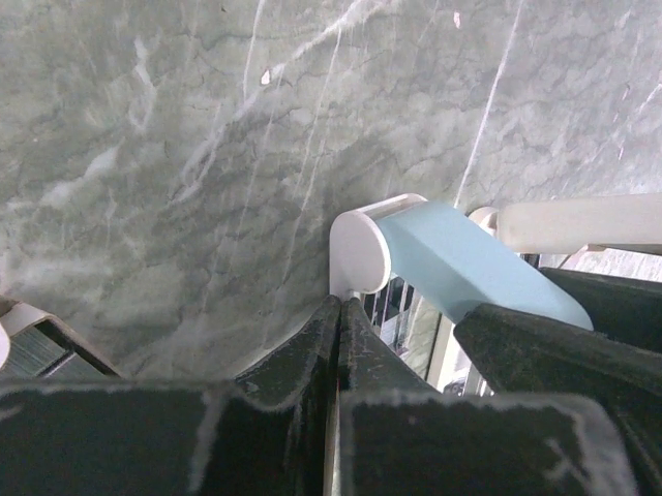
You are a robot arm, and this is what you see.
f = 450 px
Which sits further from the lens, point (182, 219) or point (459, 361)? point (459, 361)
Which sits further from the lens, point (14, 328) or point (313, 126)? point (313, 126)
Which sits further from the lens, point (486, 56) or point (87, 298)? point (486, 56)
